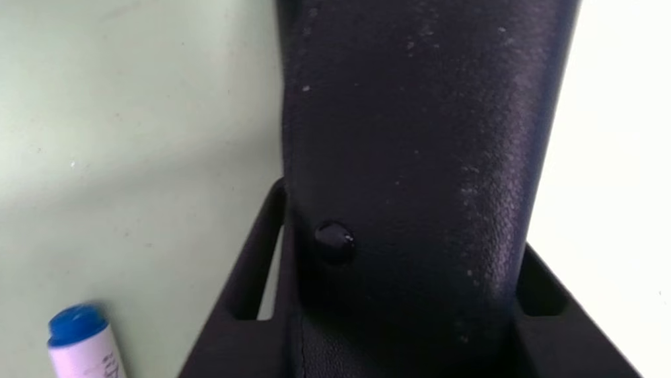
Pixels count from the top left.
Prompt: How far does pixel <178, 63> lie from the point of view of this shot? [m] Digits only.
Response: 0.127

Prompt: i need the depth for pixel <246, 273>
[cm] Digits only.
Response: 10.3

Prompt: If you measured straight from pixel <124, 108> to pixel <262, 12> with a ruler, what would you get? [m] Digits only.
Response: 0.050

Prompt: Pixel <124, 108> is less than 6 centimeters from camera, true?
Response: No.

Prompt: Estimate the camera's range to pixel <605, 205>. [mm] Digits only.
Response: 133

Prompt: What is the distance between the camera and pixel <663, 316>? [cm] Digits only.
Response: 13.7

